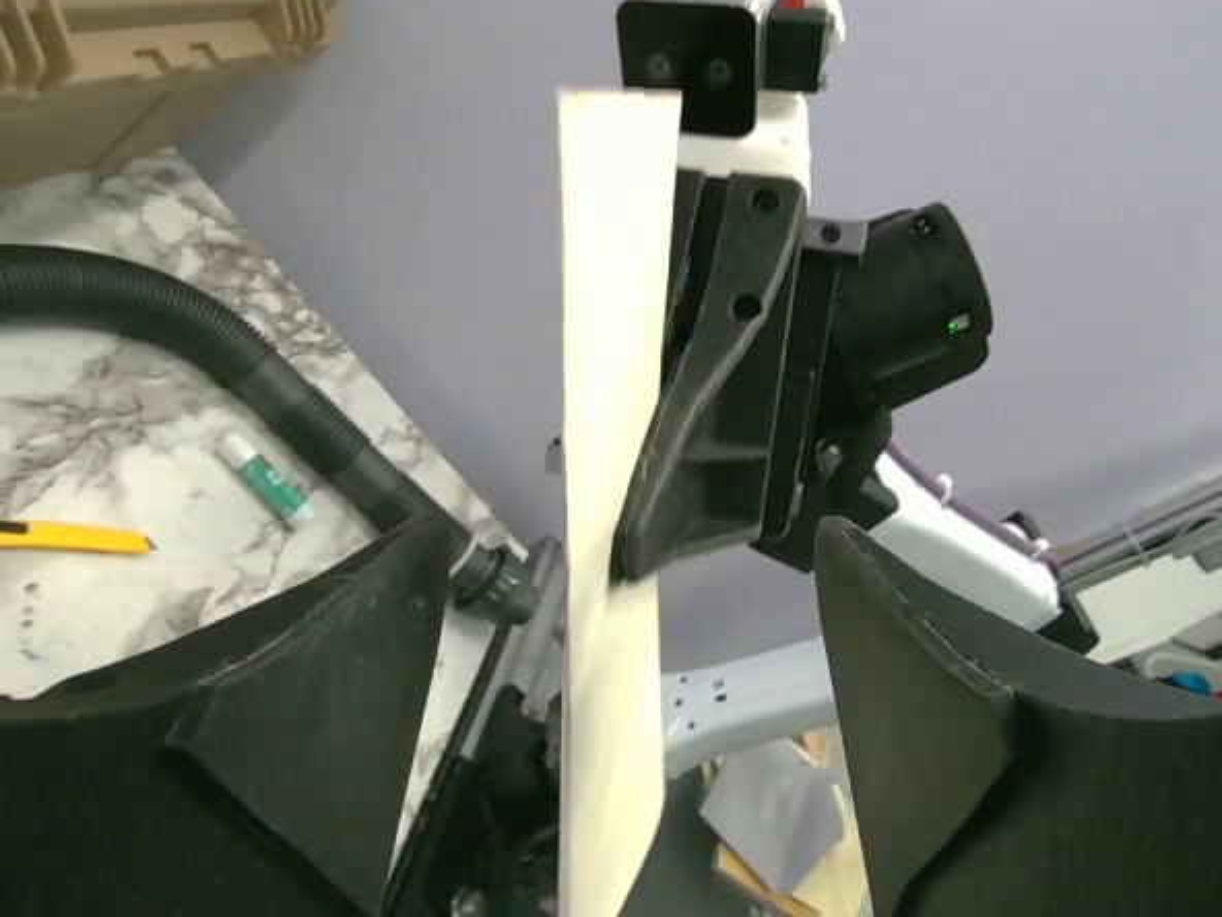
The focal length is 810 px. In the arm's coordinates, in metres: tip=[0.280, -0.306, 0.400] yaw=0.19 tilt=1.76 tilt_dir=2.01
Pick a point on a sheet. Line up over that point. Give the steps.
Sheet: at (607, 849)
Where the gripper would land: (583, 562)
Gap right in the image ≈ 0.063 m
Gap up in the image ≈ -0.011 m
Image right, in the arm's axes = (cos(yaw), sin(yaw)) = (cos(0.19), sin(0.19)) = (0.982, 0.189)
Image up, in the arm's axes = (-sin(yaw), cos(yaw)) = (-0.189, 0.982)
Move = gap right × image right + gap up × image up = 0.063 × (0.982, 0.189) + (-0.011) × (-0.189, 0.982) = (0.064, 0.001) m
Target = tip + move = (0.280, -0.306) + (0.064, 0.001) = (0.344, -0.305) m
Length of the move = √(0.064² + 0.001²) = 0.064 m
Lined up to begin with (within 0.02 m)? 0.064 ≥ 0.02, so no
